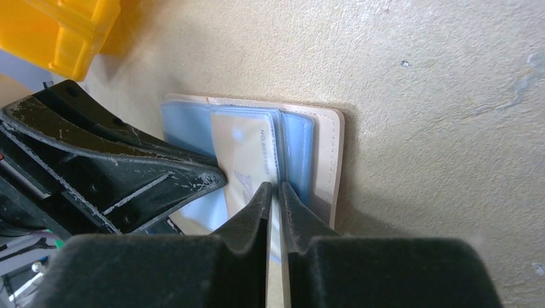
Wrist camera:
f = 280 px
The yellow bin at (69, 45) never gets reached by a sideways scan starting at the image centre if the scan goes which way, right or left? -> Right
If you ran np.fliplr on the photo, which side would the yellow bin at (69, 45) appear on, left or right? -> Right
